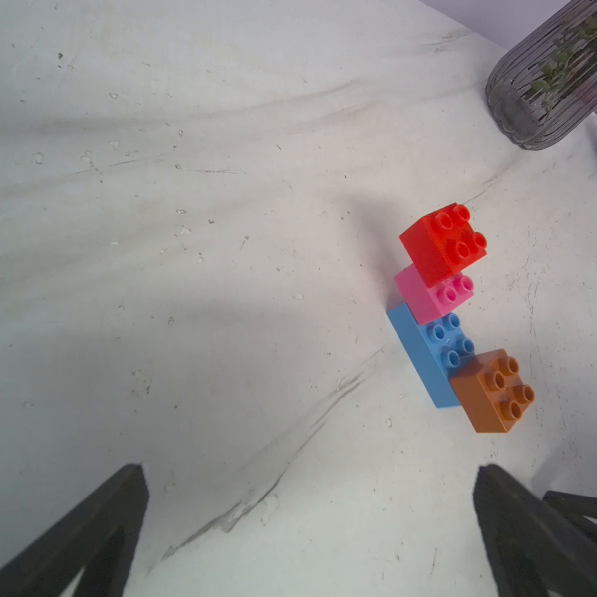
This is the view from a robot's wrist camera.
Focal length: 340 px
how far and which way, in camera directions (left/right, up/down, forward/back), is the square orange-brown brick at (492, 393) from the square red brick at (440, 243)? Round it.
Right 3 centimetres, then down 7 centimetres, then forward 1 centimetre.
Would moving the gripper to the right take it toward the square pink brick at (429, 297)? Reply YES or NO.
YES.
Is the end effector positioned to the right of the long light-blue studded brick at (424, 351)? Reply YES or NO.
NO.
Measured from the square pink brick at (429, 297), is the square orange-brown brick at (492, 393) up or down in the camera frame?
Down.
